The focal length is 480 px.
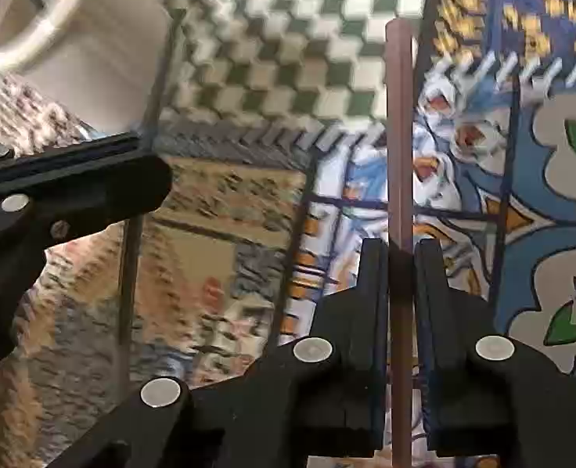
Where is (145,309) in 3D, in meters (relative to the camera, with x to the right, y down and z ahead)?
(-0.070, 0.039, 0.231)

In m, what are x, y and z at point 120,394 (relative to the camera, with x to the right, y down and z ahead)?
(-0.086, 0.083, 0.226)

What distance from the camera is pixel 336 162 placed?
0.667 feet

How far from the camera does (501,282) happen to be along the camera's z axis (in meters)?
0.162

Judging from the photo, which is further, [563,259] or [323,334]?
[563,259]

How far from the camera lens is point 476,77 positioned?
0.603 feet

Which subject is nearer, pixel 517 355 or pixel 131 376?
pixel 517 355

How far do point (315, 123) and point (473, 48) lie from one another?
0.078 metres

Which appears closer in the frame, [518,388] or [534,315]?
[518,388]

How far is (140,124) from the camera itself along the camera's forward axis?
26.5 centimetres

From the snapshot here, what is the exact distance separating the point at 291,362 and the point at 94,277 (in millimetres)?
201

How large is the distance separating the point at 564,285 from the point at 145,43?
225mm

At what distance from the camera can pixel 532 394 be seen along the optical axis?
6.6 centimetres

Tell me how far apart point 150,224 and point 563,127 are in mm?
198

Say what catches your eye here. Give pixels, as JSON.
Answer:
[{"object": "pinkish-brown stick", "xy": [398, 120]}]

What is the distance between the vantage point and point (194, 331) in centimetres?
21.5

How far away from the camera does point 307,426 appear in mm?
73

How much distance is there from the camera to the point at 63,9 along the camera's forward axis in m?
0.184
